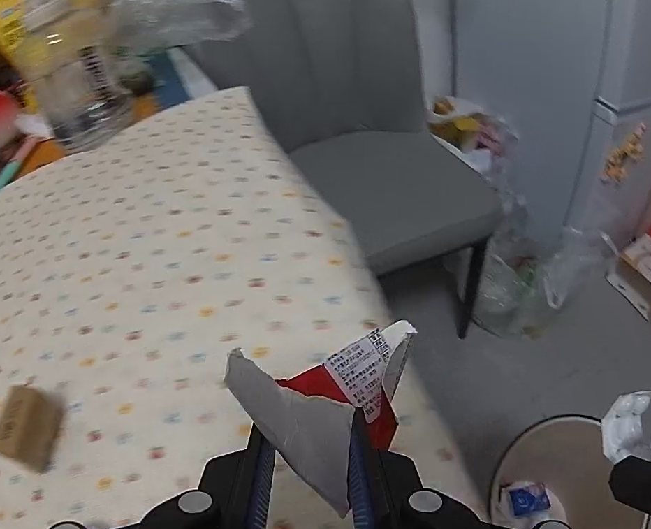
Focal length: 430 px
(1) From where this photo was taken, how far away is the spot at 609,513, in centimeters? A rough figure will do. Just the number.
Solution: 46
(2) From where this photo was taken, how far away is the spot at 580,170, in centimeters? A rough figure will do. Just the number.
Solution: 89
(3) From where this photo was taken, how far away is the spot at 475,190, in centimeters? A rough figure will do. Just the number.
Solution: 79
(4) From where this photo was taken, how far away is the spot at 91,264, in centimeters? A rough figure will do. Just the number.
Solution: 32
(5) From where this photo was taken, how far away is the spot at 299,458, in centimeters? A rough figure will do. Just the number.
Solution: 10
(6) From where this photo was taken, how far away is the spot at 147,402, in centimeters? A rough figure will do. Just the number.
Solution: 23
